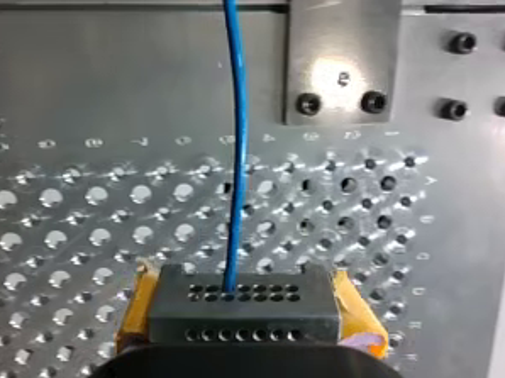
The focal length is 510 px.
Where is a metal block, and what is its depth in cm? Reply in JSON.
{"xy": [343, 31], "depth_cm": 22.4}
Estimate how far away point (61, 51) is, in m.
0.215
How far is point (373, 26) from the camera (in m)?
0.225
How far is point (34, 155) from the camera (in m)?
0.226
